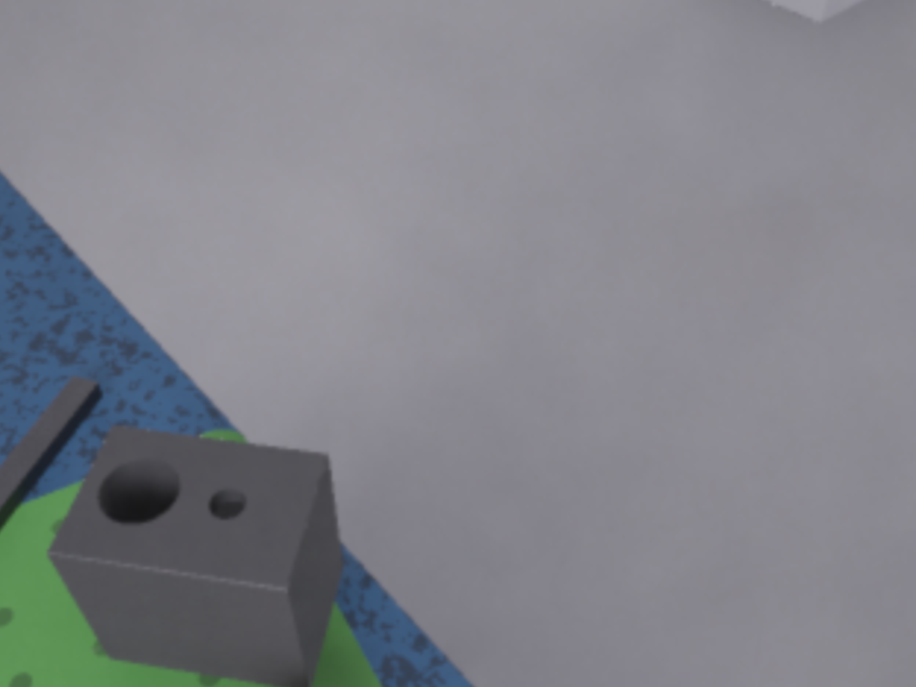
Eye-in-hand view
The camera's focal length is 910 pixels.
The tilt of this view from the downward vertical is 45 degrees.
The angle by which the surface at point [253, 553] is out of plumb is 90 degrees.
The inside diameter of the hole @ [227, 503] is 12 millimeters.
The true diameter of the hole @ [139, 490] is 26 millimeters.
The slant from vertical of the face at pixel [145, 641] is 0 degrees.
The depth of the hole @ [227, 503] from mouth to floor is 7 millimeters.
